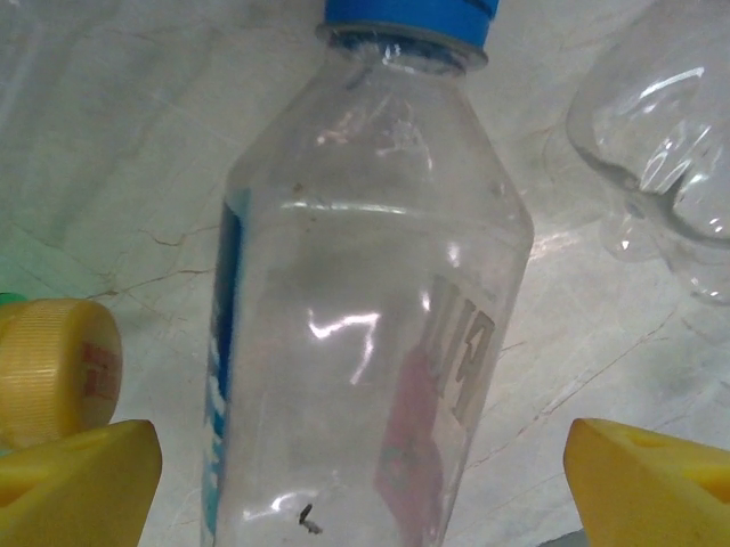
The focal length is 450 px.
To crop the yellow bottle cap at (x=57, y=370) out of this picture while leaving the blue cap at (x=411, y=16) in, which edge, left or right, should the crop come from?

left

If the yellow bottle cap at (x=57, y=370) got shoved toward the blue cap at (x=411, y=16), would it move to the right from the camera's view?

yes

